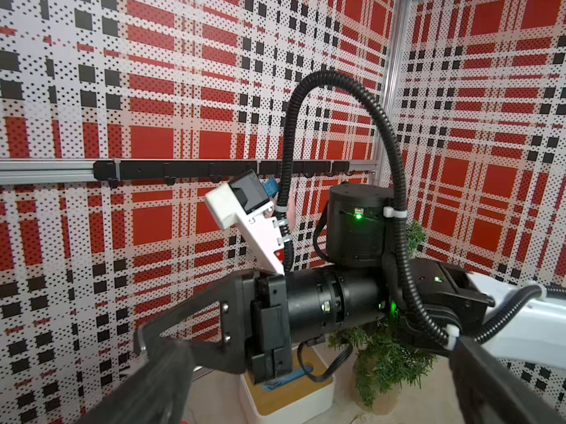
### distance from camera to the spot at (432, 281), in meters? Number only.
0.229

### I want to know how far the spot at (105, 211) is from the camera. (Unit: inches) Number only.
20.7

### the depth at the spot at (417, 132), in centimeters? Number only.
81.1

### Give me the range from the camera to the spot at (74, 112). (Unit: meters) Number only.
0.456

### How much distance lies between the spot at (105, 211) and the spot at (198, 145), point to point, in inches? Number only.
7.5

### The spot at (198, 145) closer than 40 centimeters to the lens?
No.

